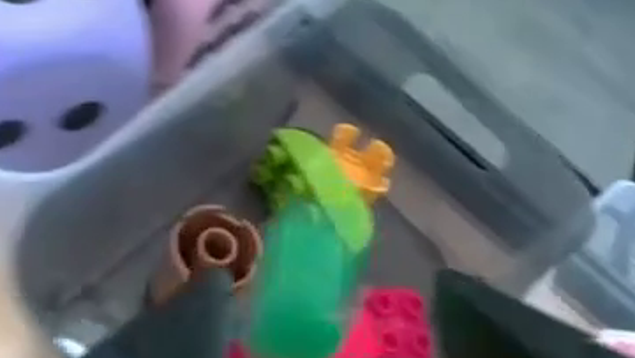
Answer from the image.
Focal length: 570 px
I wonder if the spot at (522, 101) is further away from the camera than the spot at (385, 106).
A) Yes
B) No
A)
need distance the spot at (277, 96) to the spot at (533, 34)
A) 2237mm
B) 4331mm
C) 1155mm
A)
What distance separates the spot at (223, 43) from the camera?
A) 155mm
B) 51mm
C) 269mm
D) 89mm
C)
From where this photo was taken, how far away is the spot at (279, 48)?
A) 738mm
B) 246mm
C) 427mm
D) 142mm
B)
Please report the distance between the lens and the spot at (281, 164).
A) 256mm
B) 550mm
A)
